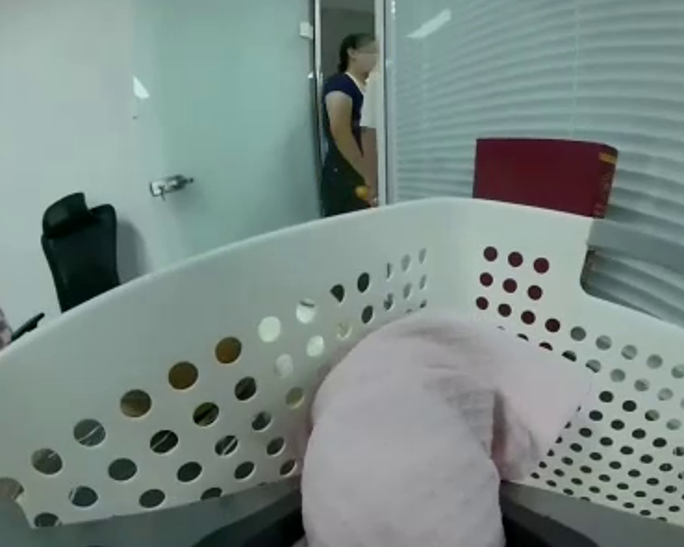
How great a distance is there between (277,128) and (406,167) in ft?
3.612

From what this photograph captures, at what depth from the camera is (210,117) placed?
143.0cm

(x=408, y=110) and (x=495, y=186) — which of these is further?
(x=408, y=110)

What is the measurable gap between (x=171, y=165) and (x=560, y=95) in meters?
1.692

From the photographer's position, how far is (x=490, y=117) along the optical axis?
43.7 centimetres

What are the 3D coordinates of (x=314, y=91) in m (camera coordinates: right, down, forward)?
(-0.186, -1.035, 1.540)

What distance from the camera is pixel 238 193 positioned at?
160.7 cm

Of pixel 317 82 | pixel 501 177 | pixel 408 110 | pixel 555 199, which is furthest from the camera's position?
pixel 317 82

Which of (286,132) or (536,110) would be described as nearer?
(536,110)

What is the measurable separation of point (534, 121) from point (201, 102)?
1607 mm

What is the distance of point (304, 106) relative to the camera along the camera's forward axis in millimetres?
1556

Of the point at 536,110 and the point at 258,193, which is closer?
the point at 536,110

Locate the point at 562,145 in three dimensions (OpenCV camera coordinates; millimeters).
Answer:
(229, -153, 243)

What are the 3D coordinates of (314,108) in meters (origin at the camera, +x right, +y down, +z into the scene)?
(-0.181, -0.946, 1.573)

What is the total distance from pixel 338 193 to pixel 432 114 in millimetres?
1054

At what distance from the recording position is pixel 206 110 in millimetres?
1412

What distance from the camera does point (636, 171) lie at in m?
0.219

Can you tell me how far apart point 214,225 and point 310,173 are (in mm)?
624

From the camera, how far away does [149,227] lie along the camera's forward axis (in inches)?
58.76

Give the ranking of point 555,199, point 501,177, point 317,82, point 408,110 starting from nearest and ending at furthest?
1. point 555,199
2. point 501,177
3. point 408,110
4. point 317,82

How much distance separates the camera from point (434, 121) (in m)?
0.593

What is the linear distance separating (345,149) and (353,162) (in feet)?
0.244

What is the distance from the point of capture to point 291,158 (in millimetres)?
1635
